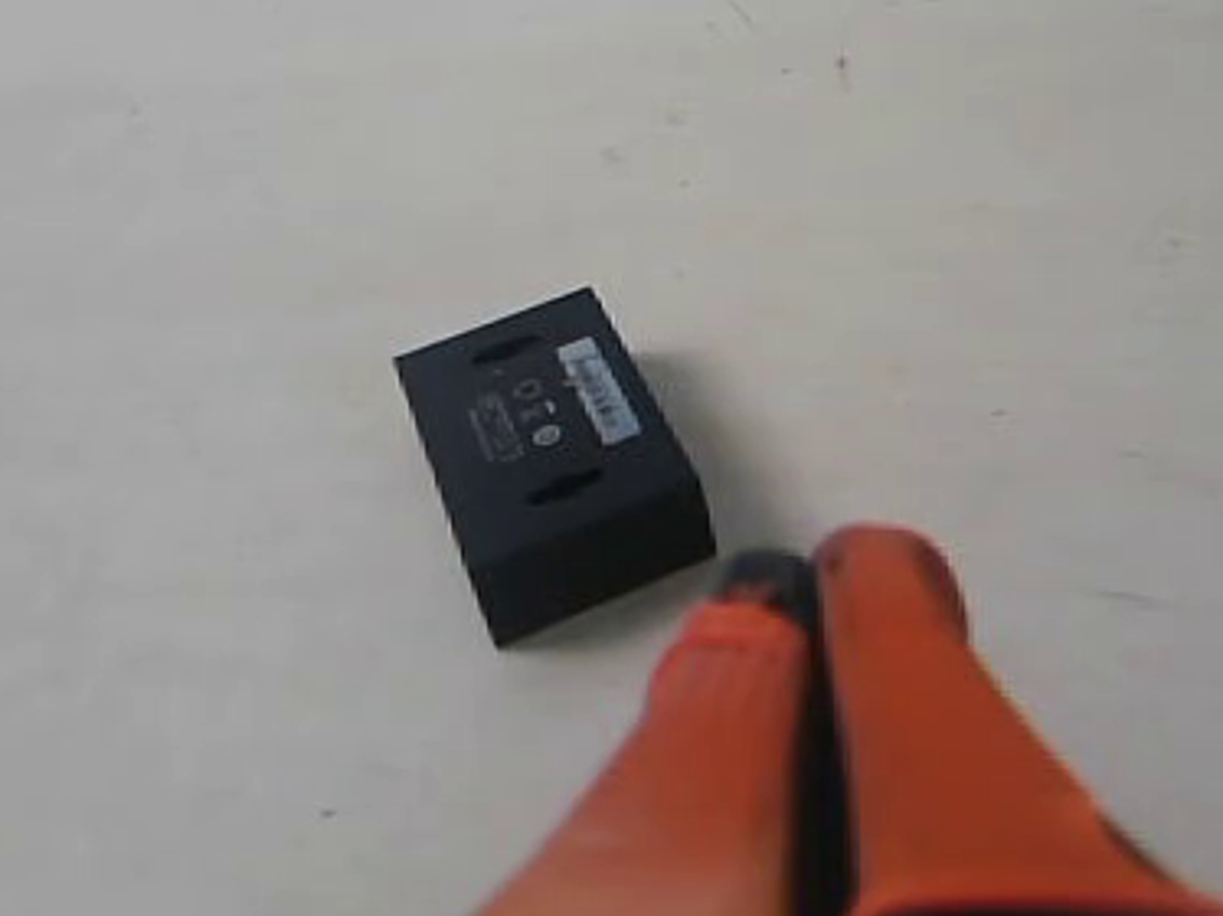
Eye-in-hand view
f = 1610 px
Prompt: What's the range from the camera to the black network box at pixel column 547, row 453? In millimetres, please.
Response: approx. 368 millimetres

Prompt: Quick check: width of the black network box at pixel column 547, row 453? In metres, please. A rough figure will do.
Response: approx. 0.05 metres

